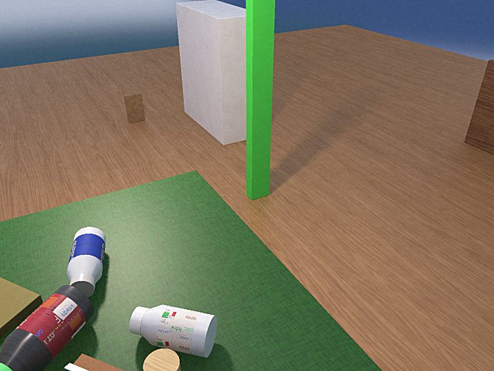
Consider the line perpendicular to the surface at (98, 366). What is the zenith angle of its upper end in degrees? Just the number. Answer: 0
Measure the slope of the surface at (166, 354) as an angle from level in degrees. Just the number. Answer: 0
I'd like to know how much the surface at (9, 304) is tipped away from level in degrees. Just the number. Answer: 0
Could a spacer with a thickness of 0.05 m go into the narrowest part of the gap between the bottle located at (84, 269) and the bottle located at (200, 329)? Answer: Yes.
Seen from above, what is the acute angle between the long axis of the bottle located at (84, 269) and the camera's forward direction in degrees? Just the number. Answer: 12
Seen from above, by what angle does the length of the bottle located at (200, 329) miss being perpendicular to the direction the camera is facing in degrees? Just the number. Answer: 15
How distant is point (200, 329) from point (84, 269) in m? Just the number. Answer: 0.18
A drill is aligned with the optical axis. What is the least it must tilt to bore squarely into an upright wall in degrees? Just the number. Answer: 32
